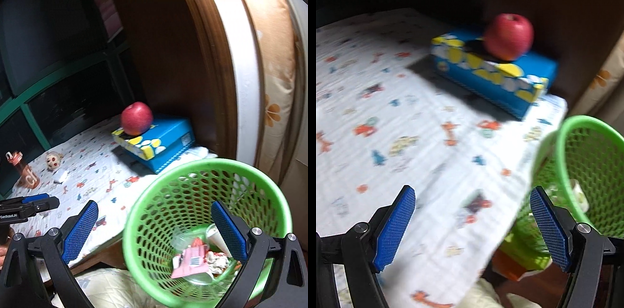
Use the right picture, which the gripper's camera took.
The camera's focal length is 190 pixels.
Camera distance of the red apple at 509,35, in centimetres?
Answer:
about 25.9 cm
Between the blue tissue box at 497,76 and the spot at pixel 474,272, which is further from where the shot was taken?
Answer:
the blue tissue box at 497,76
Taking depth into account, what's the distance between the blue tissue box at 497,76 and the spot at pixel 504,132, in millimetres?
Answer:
about 96 mm
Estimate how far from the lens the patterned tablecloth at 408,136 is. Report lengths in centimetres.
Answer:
about 28.9 cm
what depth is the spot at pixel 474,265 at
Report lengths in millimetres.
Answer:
about 203 mm
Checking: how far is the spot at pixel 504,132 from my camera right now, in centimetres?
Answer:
about 32.5 cm
